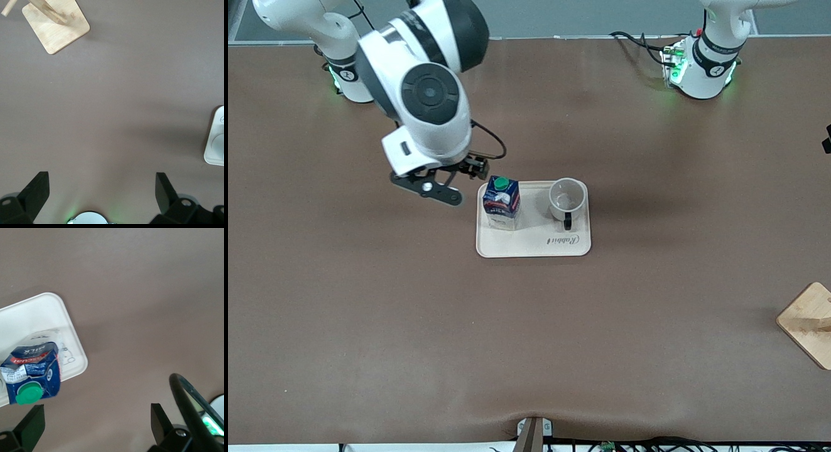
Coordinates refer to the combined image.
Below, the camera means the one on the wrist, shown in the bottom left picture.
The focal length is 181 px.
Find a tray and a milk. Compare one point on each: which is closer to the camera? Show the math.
Tray: pixel (29, 321), depth ≈ 41.7 cm
Milk: pixel (34, 370), depth ≈ 25.5 cm
Comparison: 25.5 < 41.7
Closer: milk
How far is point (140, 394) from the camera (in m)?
0.556
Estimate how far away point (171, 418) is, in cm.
61.5
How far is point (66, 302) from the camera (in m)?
0.428
